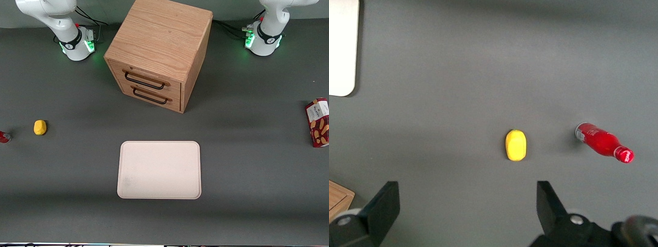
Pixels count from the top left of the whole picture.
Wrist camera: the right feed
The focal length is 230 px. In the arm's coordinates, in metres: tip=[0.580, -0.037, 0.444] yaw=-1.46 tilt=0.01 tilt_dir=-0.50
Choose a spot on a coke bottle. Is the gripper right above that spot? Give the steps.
Coke bottle: at (604, 142)
Going straight down, the gripper lands at: (475, 105)
Offset right in the image ≈ 0.268 m
Offset up in the image ≈ -0.068 m
Image right, in the arm's axes = (cos(yaw), sin(yaw)) = (cos(-1.46), sin(-1.46)) = (0.111, -0.994)
Image up, in the arm's axes = (-sin(yaw), cos(yaw)) = (0.994, 0.111)
Move = offset right * image right + offset up * image up = 0.268 * (0.111, -0.994) + (-0.068) * (0.994, 0.111) = (-0.038, -0.274) m
New position = tip + move = (0.580, -0.037) + (-0.038, -0.274) = (0.542, -0.311) m
Distance to move = sqrt((-0.038)^2 + (-0.274)^2) = 0.277 m
Lined up (within 0.02 m)? 0.277 >= 0.02, so no
